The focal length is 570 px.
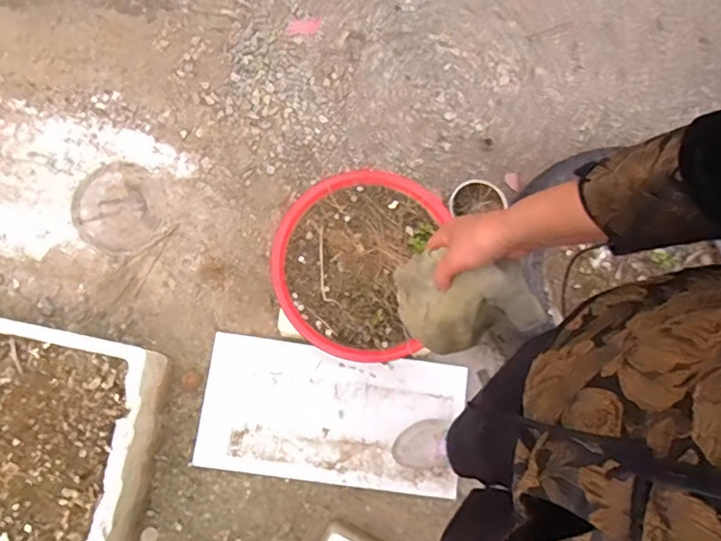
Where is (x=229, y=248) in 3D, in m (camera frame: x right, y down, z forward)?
(-0.320, -0.054, 1.404)

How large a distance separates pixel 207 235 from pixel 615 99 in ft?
4.013

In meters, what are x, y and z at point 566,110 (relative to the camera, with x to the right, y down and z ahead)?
(0.586, -0.454, 1.630)

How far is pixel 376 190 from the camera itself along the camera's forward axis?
4.030ft

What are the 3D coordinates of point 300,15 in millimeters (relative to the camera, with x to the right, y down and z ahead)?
(-162, -689, 1548)

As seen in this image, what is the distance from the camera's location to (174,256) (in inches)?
54.63

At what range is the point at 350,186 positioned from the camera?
1.220 meters

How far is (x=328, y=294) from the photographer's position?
3.851ft

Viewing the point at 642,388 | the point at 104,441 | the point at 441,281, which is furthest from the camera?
the point at 104,441

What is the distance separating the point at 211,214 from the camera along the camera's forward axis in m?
1.414

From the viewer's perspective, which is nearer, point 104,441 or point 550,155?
point 104,441

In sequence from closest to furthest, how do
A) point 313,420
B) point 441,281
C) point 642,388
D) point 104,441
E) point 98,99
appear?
point 642,388 < point 441,281 < point 104,441 < point 313,420 < point 98,99

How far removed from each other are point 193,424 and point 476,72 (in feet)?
3.893

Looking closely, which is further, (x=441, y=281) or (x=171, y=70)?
(x=171, y=70)

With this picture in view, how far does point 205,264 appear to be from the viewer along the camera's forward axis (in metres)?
1.388

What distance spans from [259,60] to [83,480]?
1071 millimetres

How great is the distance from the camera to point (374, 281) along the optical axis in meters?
1.190

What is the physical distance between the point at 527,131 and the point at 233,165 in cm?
80.3

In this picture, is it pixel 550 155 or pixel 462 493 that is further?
pixel 550 155

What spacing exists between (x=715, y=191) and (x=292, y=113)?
47.90 inches

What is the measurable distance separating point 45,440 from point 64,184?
0.627 metres

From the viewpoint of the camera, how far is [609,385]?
310 millimetres

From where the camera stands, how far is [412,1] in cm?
162.6
